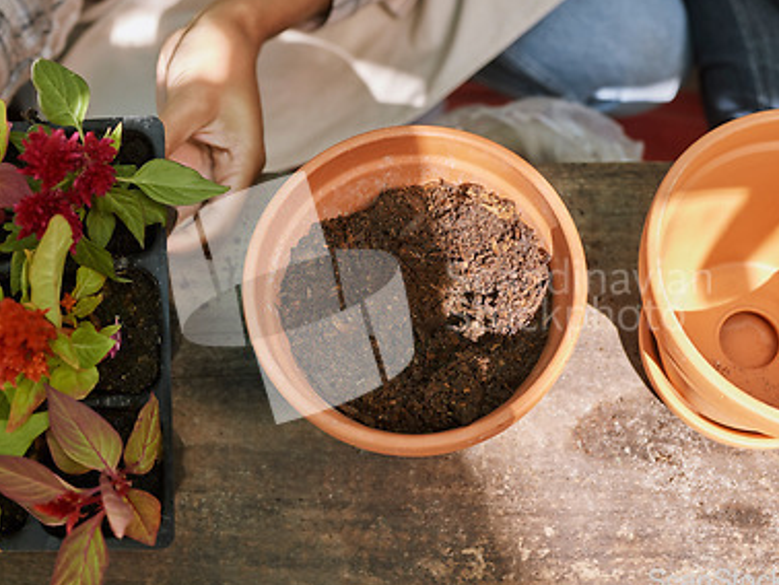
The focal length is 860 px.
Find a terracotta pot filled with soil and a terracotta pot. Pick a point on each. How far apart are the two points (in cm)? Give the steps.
Terracotta pot filled with soil: pixel (413, 291), depth ≈ 47.2 cm
Terracotta pot: pixel (355, 192), depth ≈ 49.2 cm
Difference in the image plane ≈ 6.5 cm
Depth difference = 49.2 - 47.2 = 2.0 cm
Distance = sqrt(difference in the image plane^2 + depth difference^2) = sqrt(6.5^2 + 2.0^2) = 6.8 cm
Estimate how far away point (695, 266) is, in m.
0.528
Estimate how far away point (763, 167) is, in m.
0.485
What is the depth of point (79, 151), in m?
0.403
